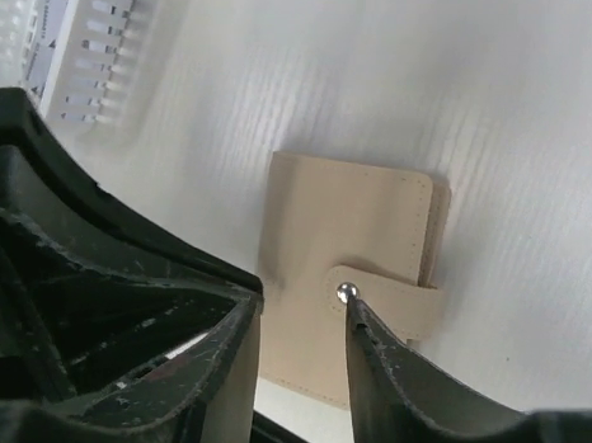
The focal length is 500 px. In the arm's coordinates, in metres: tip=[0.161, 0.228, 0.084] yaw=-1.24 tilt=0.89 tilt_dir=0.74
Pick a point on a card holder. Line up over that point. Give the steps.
Card holder: at (363, 225)
Spot straight below the gripper: (364, 282)
Gap right in the image ≈ -0.001 m
Gap up in the image ≈ 0.022 m
Image right, in the arm's axes = (cos(yaw), sin(yaw)) = (cos(-1.24), sin(-1.24)) = (0.325, -0.946)
Image up, in the arm's axes = (-sin(yaw), cos(yaw)) = (0.946, 0.325)
Move = gap right · image right + gap up · image up = -0.001 · (0.325, -0.946) + 0.022 · (0.946, 0.325) = (0.020, 0.008) m
Target = tip + move = (0.161, 0.228) + (0.020, 0.008) = (0.181, 0.236) m
Length of the move = √(0.020² + 0.008²) = 0.022 m
Already lined up (within 0.02 m)? 0.022 ≥ 0.02, so no
